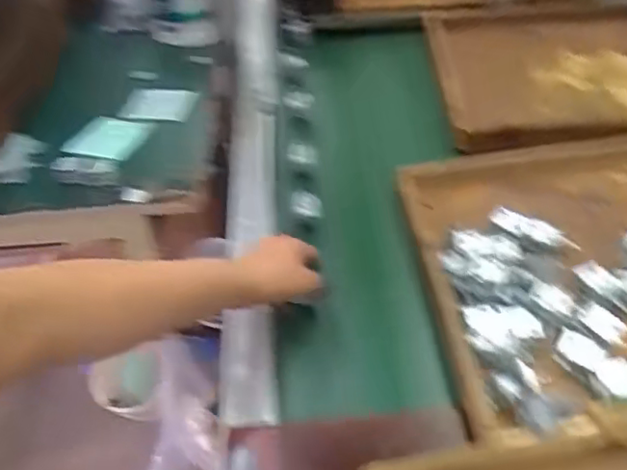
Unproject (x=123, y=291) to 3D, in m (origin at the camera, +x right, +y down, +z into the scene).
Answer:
(-0.138, 0.041, 0.444)

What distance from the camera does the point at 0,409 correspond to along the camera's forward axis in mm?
1323

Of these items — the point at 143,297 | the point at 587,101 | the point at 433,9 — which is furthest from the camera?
the point at 433,9

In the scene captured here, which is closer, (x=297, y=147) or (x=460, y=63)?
(x=297, y=147)

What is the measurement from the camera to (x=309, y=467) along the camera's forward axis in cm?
52.2

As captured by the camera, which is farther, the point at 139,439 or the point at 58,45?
the point at 139,439

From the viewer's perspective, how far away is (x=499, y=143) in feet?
2.60

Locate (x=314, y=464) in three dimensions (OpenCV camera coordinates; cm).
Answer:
(0.1, 19.8, 52.2)

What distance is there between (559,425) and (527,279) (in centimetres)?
16.6

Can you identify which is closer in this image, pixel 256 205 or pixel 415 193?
pixel 415 193

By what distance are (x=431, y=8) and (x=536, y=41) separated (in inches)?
7.27

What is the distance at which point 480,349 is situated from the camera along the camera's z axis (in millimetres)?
564

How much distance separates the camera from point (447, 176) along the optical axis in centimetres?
78.4

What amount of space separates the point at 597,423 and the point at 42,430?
47.10 inches

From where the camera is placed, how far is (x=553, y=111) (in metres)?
0.89

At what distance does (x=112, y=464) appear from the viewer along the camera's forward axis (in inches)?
52.01

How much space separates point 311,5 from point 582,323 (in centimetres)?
72.3

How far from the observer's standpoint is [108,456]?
132.9 cm

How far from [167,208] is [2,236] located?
0.676 feet

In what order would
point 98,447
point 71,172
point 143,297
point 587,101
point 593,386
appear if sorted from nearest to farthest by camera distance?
point 143,297 → point 593,386 → point 71,172 → point 587,101 → point 98,447

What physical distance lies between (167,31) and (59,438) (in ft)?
2.94

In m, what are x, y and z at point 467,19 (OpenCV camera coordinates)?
(0.265, -0.370, 1.038)

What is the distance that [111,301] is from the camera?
445 mm
